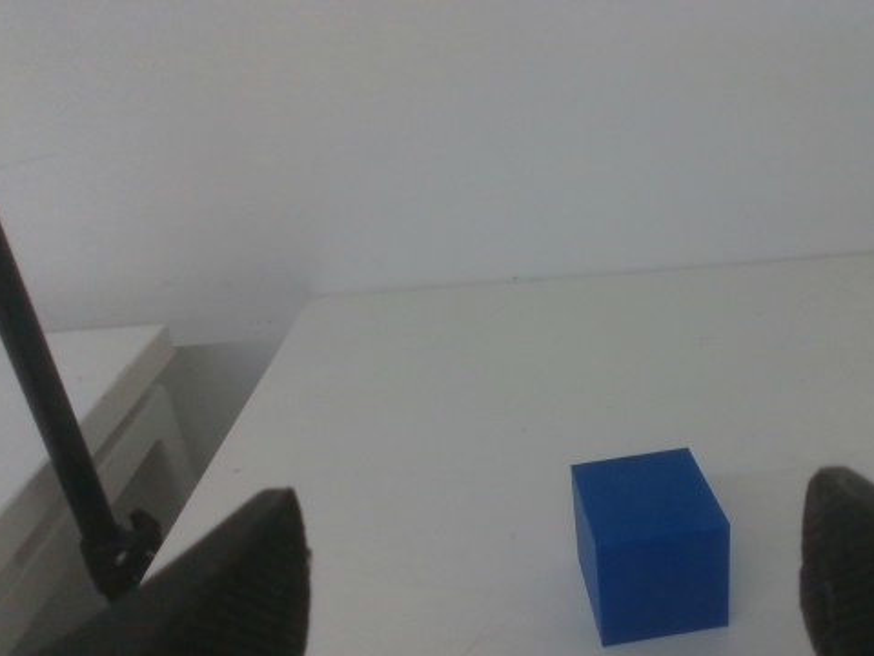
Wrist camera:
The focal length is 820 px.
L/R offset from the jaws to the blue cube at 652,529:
Right by 1.5 inches.
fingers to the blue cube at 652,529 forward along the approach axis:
5.8 inches.
